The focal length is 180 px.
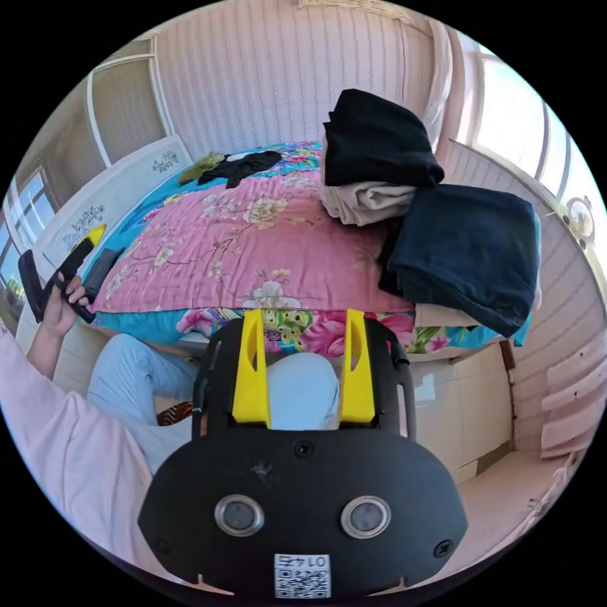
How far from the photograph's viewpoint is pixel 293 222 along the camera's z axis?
1.843 feet

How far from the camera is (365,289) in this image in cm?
42.0

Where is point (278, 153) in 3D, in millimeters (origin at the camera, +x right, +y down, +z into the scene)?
(-212, -1237, 1070)

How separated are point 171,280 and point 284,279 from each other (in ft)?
1.292

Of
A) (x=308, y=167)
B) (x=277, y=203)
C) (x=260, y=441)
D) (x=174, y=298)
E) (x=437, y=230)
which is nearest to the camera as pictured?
(x=260, y=441)

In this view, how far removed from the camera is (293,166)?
3.106ft

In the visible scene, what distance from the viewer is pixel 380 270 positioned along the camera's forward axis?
0.441 metres

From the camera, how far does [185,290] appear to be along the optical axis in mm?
463

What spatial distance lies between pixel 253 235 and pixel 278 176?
60.9 centimetres

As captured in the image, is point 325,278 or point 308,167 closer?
point 325,278

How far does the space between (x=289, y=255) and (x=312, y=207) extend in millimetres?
282

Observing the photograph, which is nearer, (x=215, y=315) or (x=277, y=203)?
(x=215, y=315)

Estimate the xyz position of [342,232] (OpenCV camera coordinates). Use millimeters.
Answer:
(116, -239, 515)

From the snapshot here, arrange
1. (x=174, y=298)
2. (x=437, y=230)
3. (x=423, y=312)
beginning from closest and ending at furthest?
(x=437, y=230) < (x=423, y=312) < (x=174, y=298)

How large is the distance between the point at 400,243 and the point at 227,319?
42.8 cm

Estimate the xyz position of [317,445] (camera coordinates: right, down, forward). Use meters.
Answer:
(0.004, 0.042, 0.045)

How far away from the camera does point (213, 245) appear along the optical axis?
551 mm

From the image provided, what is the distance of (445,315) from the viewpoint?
1.108ft

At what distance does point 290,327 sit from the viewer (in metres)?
0.419

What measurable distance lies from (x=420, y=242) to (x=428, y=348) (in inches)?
11.43

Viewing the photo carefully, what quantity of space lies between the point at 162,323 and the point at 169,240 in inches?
15.58

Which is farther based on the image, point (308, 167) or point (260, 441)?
point (308, 167)

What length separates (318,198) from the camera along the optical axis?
64.3 cm
